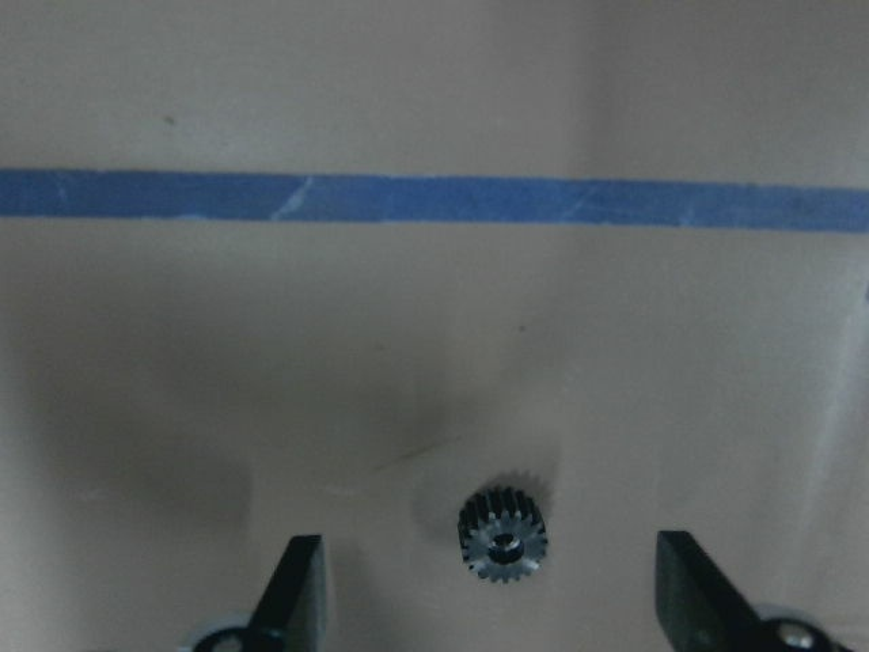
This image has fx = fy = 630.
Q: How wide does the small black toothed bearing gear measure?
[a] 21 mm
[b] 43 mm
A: a
